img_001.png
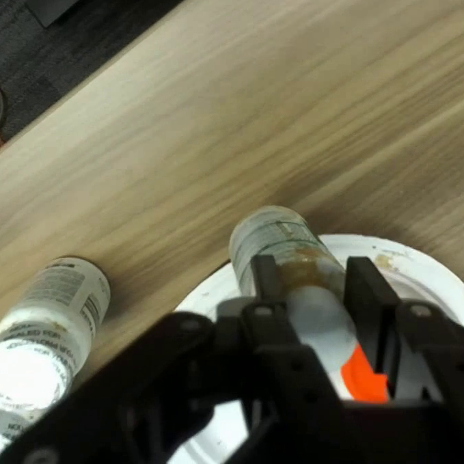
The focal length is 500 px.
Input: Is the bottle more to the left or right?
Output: Left.
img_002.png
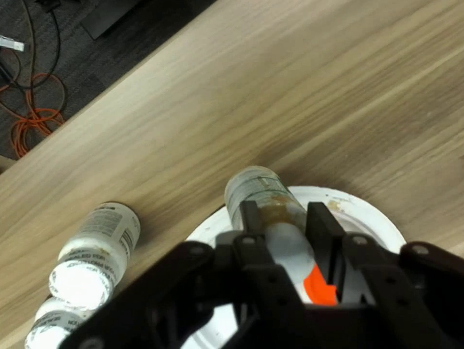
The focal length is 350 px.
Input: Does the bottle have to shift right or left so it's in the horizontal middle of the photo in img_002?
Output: Right.
